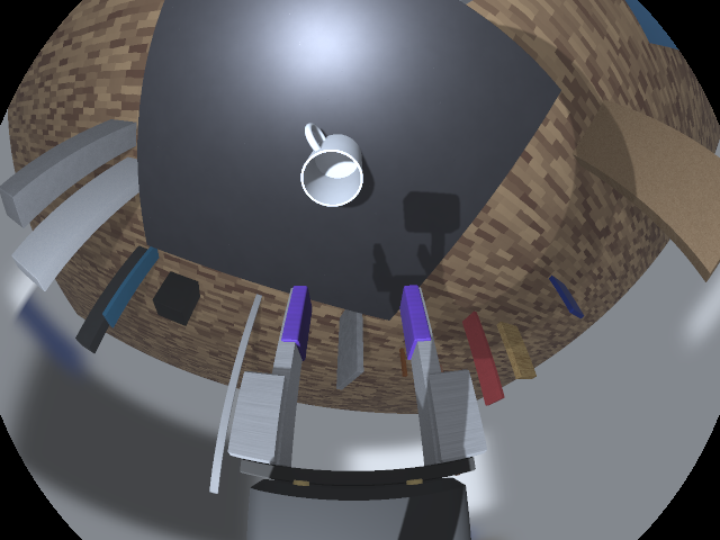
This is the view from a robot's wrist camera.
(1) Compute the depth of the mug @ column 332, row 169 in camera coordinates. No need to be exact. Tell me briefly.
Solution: It's 39 centimeters away.
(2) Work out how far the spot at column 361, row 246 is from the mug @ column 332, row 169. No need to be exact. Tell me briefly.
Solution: That's roughly 18 centimeters.
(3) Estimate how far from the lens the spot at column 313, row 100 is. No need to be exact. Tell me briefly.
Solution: Its depth is about 31 centimeters.
